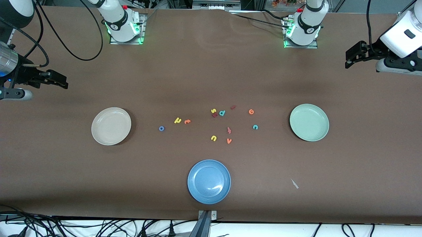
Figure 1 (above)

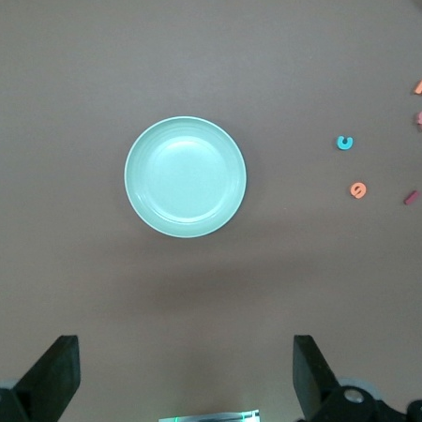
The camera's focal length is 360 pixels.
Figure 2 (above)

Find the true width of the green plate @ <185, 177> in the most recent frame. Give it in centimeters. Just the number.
19.9
